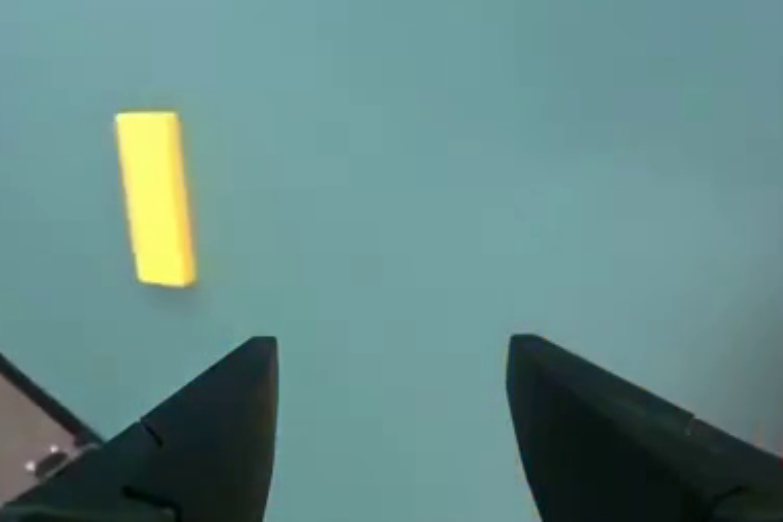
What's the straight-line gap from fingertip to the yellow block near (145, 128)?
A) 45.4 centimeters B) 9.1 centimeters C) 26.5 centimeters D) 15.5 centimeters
C
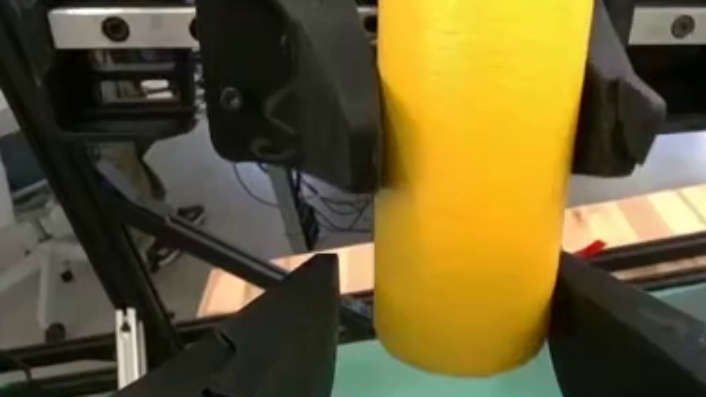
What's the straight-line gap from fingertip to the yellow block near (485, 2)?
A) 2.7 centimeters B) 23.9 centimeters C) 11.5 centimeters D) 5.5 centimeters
D
